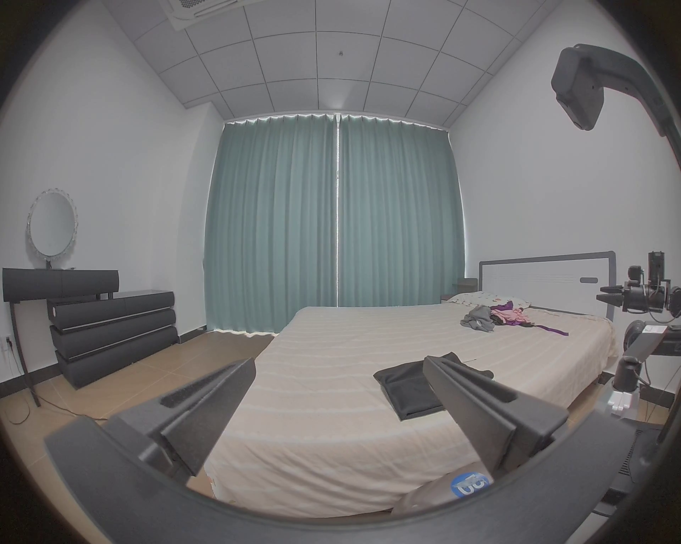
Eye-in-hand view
distance camera to the surface at (437, 191): 2.12 metres.
d(the surface at (310, 281), the surface at (437, 191)): 1.99 metres.
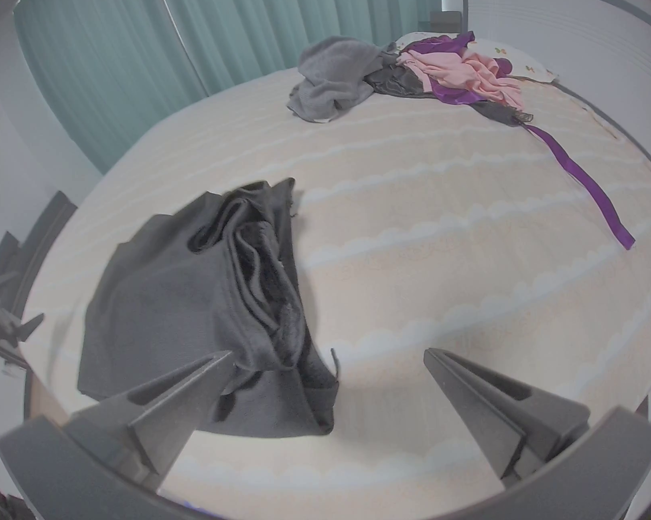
distance camera to the surface at (313, 295): 0.15 metres.
d(the surface at (508, 250), the surface at (313, 295)): 0.16 metres.
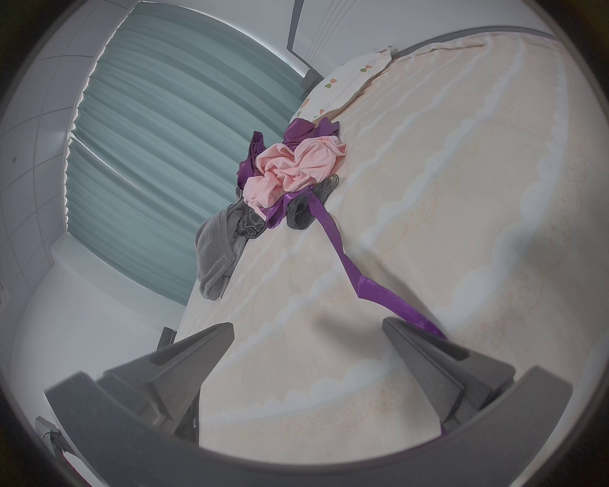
distance camera to the surface at (401, 187): 0.11 metres.
d(the surface at (324, 241), the surface at (342, 129)): 0.27 metres.
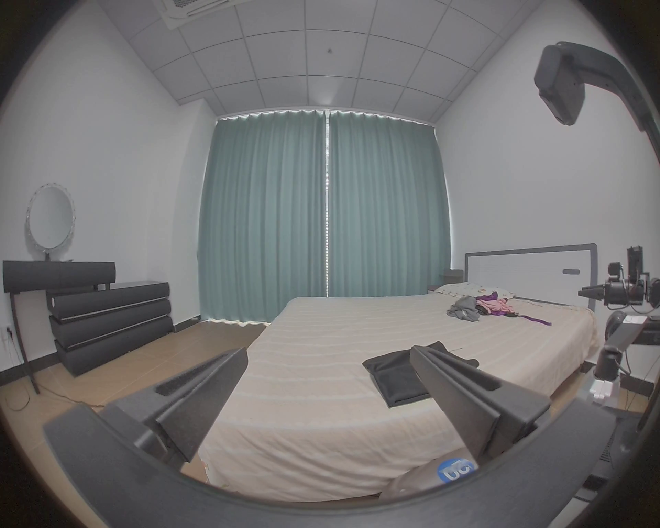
distance camera to the surface at (322, 203): 2.04 metres.
d(the surface at (270, 228), the surface at (185, 309)): 1.38 metres.
